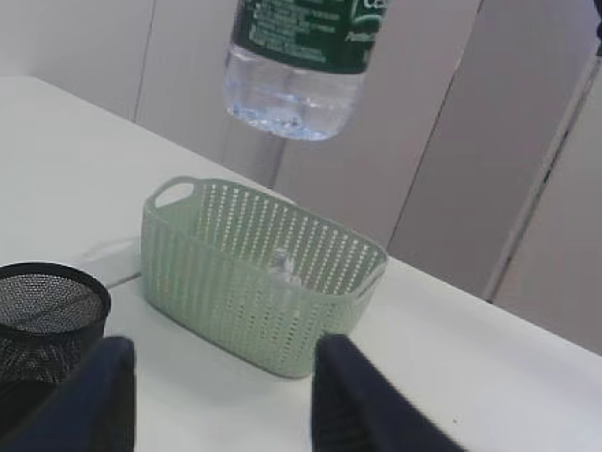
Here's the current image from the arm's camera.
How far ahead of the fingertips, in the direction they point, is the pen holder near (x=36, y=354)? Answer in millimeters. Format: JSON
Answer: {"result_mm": 226}
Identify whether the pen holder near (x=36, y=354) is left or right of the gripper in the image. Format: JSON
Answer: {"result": "left"}
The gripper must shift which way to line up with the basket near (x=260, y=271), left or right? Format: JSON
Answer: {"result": "right"}
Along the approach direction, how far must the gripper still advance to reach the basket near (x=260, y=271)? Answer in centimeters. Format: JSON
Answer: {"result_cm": 37.0}
